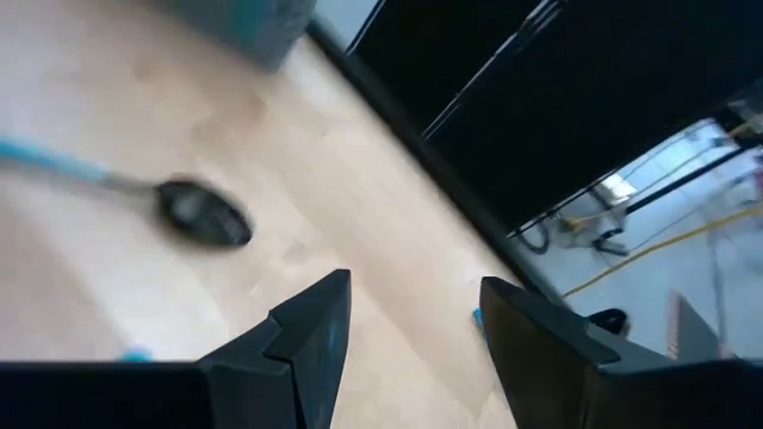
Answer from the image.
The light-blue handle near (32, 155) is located twenty-four centimetres from the end effector's fingertips.
